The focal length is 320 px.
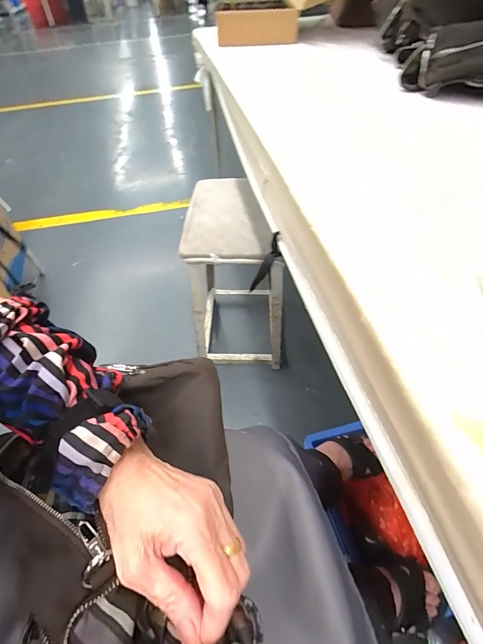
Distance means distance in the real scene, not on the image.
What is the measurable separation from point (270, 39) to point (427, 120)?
722 millimetres

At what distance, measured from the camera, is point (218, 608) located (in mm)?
176

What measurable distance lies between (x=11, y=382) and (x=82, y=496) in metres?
0.097

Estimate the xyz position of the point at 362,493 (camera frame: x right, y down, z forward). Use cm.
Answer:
(24.7, 34.9, 69.1)

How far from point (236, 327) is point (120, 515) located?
1066 millimetres

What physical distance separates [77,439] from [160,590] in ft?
0.321

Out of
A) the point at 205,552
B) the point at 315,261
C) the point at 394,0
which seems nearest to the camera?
the point at 205,552

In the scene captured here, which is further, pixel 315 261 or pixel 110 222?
pixel 110 222

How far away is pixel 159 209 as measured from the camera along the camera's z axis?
173.6 centimetres

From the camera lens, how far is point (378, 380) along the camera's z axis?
0.290m

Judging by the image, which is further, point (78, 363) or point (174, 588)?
point (78, 363)

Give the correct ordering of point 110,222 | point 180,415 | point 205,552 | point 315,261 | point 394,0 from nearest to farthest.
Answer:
point 205,552 < point 180,415 < point 315,261 < point 394,0 < point 110,222

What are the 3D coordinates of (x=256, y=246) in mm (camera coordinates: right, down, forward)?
(32, -167, 695)

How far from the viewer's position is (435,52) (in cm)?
62.0

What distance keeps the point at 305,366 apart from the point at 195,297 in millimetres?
454

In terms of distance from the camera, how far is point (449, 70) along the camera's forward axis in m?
0.635

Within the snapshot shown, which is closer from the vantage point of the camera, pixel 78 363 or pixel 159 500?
pixel 159 500

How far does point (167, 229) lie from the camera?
163.5 cm

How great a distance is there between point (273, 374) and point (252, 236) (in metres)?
0.507

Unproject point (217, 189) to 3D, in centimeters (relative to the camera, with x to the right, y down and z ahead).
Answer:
(-6.6, -36.7, 86.6)

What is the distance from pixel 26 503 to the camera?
0.751ft

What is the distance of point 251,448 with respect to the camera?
0.360 metres

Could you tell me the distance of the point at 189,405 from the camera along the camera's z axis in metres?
0.325
